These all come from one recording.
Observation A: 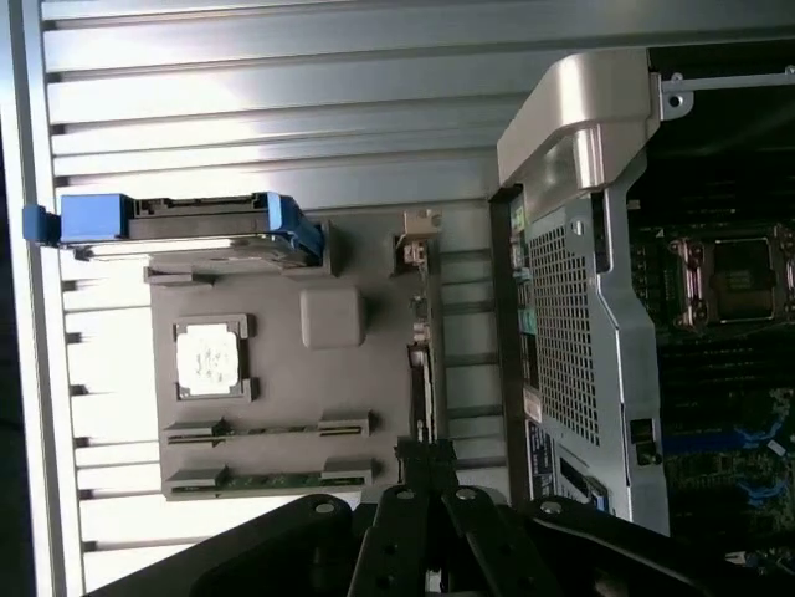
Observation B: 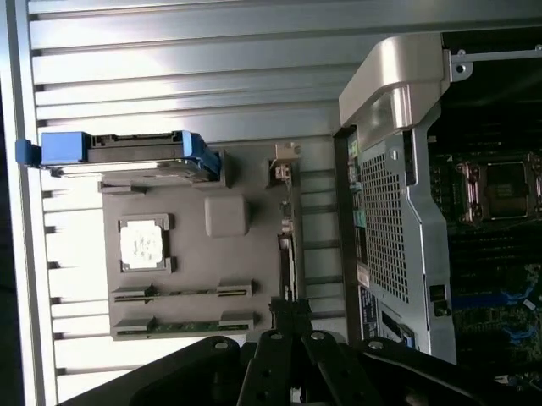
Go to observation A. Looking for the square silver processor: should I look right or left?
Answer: left
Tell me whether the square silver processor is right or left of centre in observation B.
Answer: left
